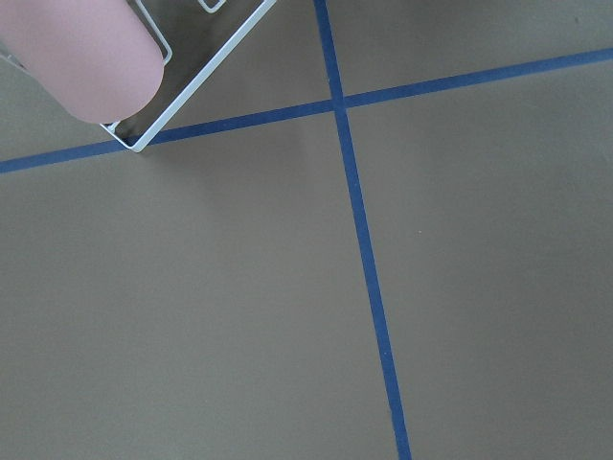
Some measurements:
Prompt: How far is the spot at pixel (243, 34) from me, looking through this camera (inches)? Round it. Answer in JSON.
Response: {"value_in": 14}

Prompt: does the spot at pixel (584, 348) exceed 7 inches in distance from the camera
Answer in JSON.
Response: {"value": true}

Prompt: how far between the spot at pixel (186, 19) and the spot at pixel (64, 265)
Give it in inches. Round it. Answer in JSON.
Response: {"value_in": 9}

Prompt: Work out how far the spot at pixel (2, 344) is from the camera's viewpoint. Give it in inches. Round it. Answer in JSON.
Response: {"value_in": 14}

